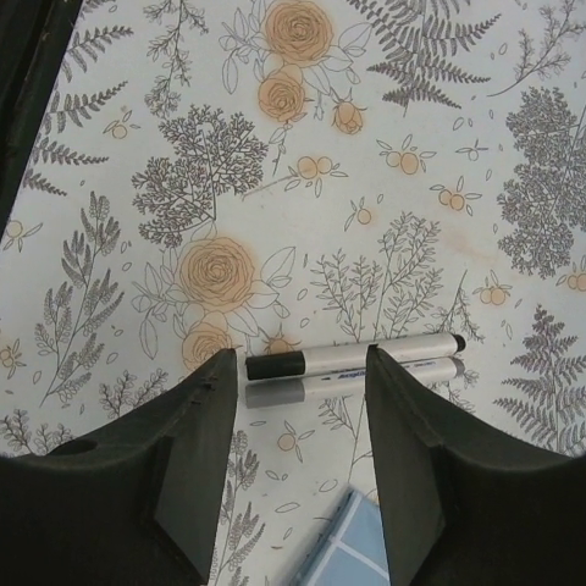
To center the gripper on the blue napkin @ (349,556), go left or right? right
Guess how far the blue napkin @ (349,556) is from the lens. I need it in centimeters. Digits only. 25.1
